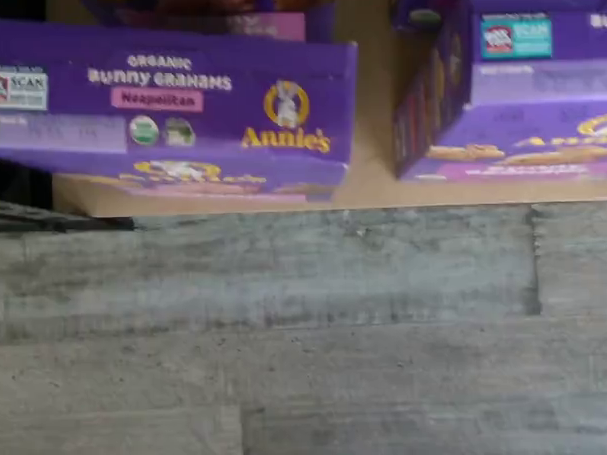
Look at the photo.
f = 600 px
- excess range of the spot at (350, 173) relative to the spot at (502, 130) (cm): 16.5
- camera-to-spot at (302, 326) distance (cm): 47.9
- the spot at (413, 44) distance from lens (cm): 41.9
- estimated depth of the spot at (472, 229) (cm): 48.2
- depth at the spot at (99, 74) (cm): 21.6
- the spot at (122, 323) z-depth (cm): 48.4
